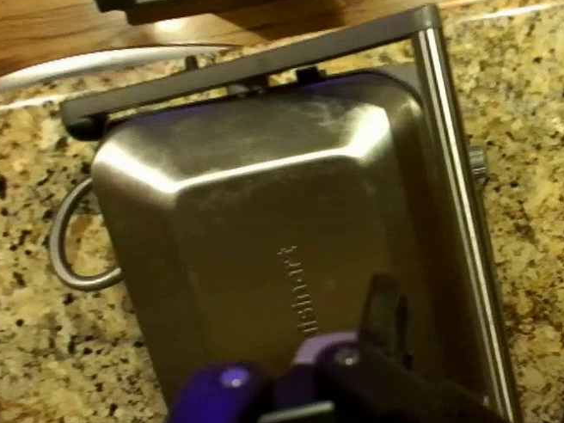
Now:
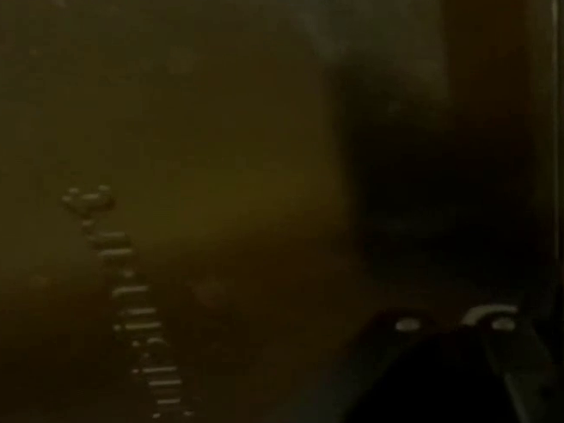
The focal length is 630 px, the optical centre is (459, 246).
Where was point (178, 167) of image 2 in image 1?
[321, 234]
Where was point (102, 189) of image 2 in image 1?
[293, 247]
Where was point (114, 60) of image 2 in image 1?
[302, 201]
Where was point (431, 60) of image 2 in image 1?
[401, 187]
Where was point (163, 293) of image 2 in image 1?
[312, 286]
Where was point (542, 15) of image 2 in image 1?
[432, 170]
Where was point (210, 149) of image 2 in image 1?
[332, 226]
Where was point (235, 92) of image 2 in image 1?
[341, 206]
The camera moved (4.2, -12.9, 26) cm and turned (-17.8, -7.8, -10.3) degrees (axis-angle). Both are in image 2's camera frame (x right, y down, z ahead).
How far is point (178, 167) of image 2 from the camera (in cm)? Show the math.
Same point in image 1: (321, 234)
Lens distortion: small
Corrected for the turn = (321, 234) rotated by (17.8, 7.8, 10.3) degrees = (426, 15)
Disparity in x = 426 - 178 = 248 px
Pixels from centre = 426 - 459 = -33 px
Depth = (focal length · move right - pixels from centre · move ahead) / disparity = (630 · 4.2 - (-33) · 26) / 248 = (2646 - (-858)) / 248 = 3504 / 248 = 14.1 cm
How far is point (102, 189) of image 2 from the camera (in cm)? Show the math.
Same point in image 1: (293, 247)
Lens distortion: small
Corrected for the turn = (293, 247) rotated by (17.8, 7.8, 10.3) degrees = (396, 25)
Disparity in x = 396 - 102 = 294 px
Pixels from centre = 396 - 459 = -63 px
Depth = (focal length · move right - pixels from centre · move ahead) / disparity = (630 · 4.2 - (-63) · 26) / 294 = (2646 - (-1638)) / 294 = 4284 / 294 = 14.6 cm
